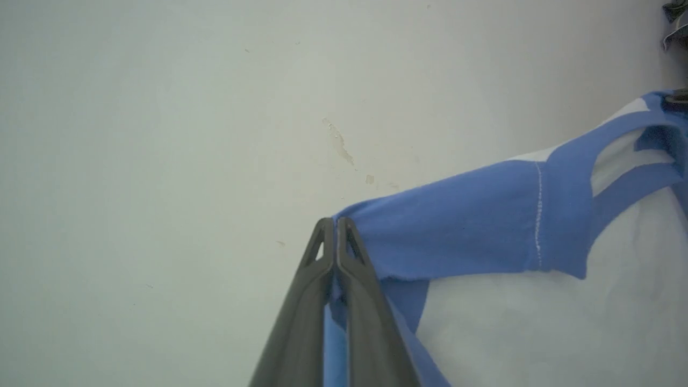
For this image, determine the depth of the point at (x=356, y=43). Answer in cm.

about 45.3 cm

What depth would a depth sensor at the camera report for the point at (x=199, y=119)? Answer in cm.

about 39.2 cm

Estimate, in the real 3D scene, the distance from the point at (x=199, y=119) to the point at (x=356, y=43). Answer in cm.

about 28.5 cm

